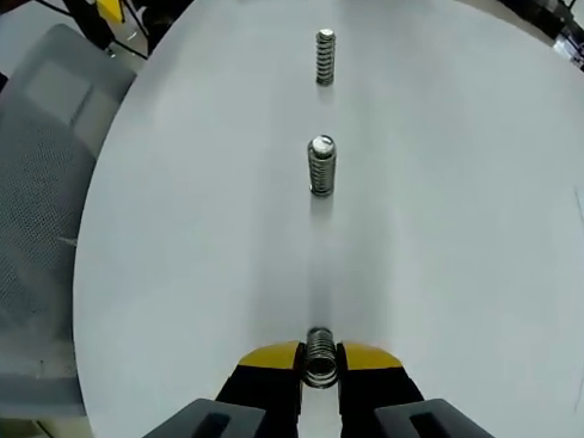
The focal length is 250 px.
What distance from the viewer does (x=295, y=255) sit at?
0.553 ft

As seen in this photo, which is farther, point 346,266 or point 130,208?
point 130,208

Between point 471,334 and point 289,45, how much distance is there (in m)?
0.330

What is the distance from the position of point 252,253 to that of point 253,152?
0.081 meters

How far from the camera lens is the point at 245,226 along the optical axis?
178 mm

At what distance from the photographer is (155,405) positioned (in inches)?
5.58

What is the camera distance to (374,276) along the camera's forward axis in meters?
0.159

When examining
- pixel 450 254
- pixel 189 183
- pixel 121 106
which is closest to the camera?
pixel 450 254

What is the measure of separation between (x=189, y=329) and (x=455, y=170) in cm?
24.4

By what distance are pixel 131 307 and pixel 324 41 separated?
0.858 ft

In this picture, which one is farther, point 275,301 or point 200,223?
point 200,223

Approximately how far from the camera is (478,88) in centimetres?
20.6

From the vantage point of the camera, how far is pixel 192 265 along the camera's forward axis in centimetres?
17.3

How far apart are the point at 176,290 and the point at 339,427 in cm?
15.4

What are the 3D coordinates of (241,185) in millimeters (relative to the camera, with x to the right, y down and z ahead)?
(-38, -25, 188)

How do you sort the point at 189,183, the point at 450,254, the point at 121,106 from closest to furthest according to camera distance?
the point at 450,254 → the point at 189,183 → the point at 121,106

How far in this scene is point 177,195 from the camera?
0.631 ft

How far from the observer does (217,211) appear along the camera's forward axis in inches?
7.24

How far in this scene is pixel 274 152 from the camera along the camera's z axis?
19.4 cm

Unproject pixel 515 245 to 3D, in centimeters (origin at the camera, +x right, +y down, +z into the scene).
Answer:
(18.9, 1.9, 15.2)

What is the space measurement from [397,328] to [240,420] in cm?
13.1

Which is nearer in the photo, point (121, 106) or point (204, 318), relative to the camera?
point (204, 318)

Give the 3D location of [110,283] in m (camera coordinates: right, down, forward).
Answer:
(-0.162, 0.053, 0.176)
